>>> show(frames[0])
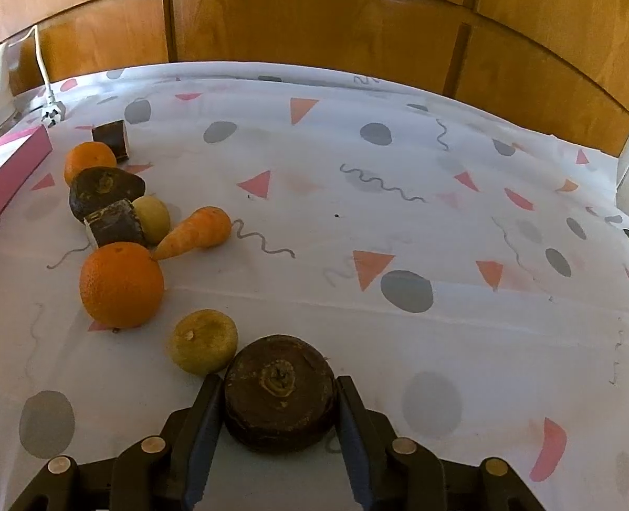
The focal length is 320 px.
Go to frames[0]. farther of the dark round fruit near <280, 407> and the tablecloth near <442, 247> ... tablecloth
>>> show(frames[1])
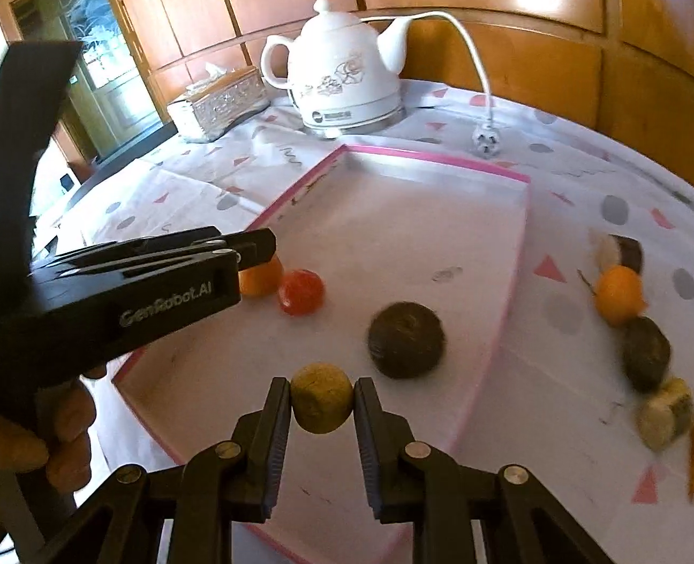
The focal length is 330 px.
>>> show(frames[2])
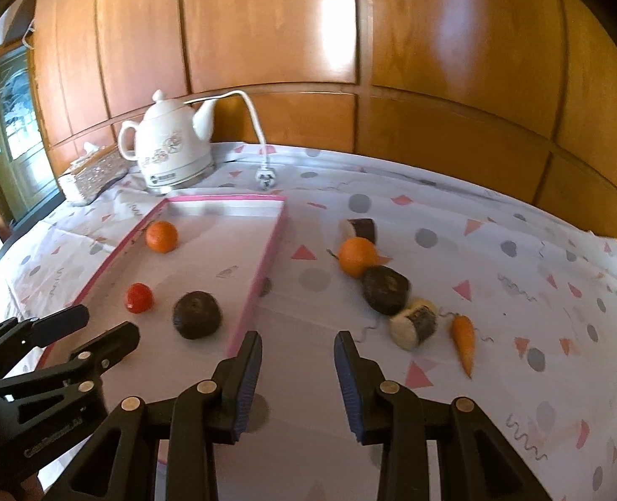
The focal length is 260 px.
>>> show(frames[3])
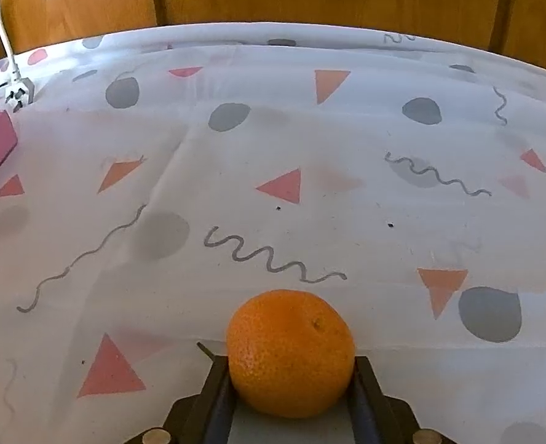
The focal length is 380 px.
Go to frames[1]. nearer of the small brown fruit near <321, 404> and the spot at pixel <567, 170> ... small brown fruit near <321, 404>
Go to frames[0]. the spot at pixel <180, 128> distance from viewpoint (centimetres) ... 26.5
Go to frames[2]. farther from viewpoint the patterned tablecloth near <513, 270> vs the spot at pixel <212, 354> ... patterned tablecloth near <513, 270>
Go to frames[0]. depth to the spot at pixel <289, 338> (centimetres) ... 11.4
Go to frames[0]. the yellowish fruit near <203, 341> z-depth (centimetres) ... 11.0
